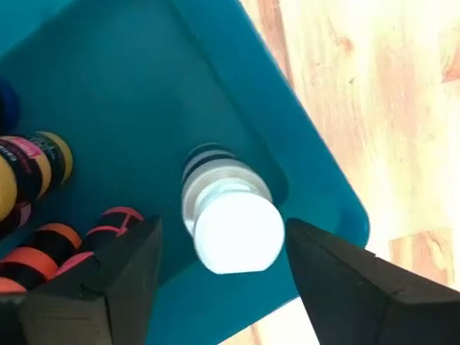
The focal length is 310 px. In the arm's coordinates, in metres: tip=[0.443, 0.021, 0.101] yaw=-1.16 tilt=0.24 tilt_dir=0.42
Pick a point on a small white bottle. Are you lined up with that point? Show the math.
Small white bottle: pixel (233, 219)
Spot straight below the gripper: (224, 229)
Offset right in the image ≈ 0.000 m
Offset up in the image ≈ 0.009 m
Image right, in the arm's axes = (cos(yaw), sin(yaw)) = (cos(-1.16), sin(-1.16)) = (0.399, -0.917)
Image up, in the arm's axes = (-sin(yaw), cos(yaw)) = (0.917, 0.399)
Move = offset right · image right + offset up · image up = 0.000 · (0.399, -0.917) + 0.009 · (0.917, 0.399) = (0.008, 0.004) m
Target = tip + move = (0.443, 0.021) + (0.008, 0.004) = (0.451, 0.025) m
Length of the move = √(0.008² + 0.004²) = 0.009 m
Lined up (within 0.02 m)? 0.009 < 0.02, so yes
